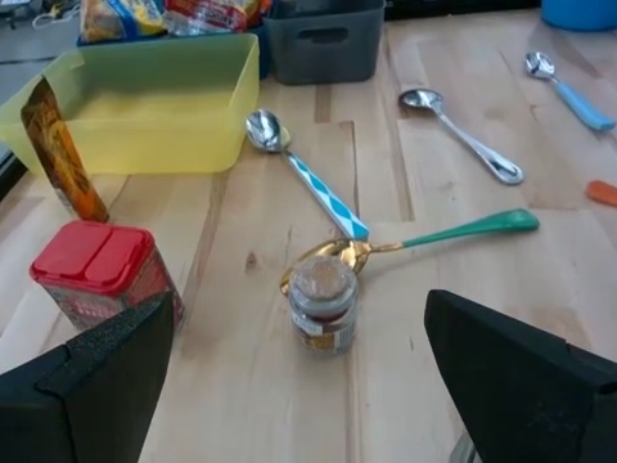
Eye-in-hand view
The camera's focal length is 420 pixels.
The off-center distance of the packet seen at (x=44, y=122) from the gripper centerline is 177 mm left.
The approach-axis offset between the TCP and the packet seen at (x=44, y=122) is 226 mm.
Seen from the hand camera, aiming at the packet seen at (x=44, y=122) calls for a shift up.
